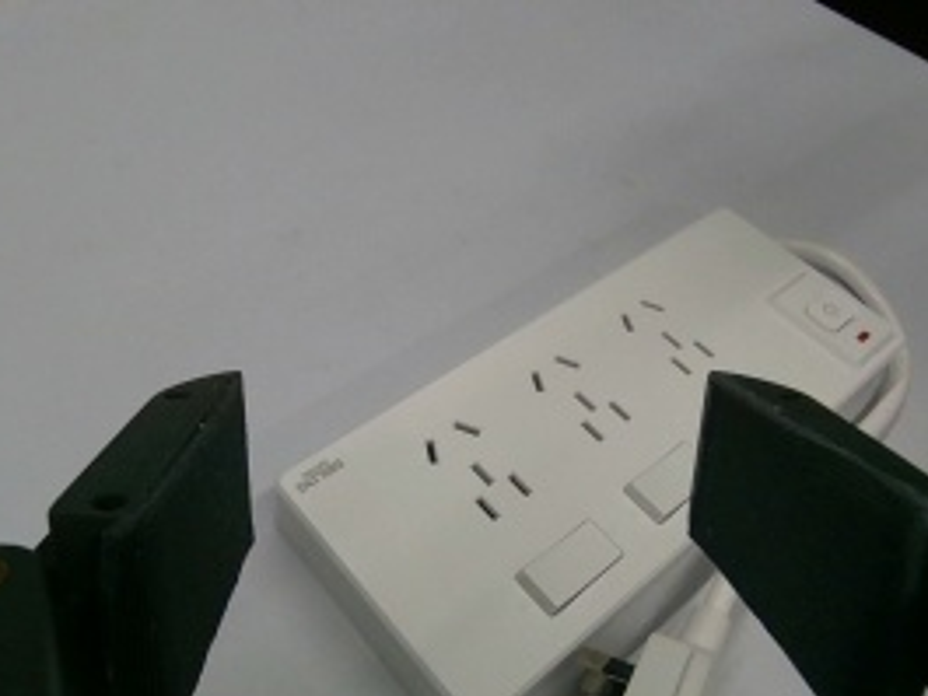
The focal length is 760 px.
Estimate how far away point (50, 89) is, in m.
0.33
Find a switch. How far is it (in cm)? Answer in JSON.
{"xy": [579, 557], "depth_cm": 20.8}
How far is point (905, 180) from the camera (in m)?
0.38
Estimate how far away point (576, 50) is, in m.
0.41
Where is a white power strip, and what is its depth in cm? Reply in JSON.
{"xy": [481, 519], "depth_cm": 21.2}
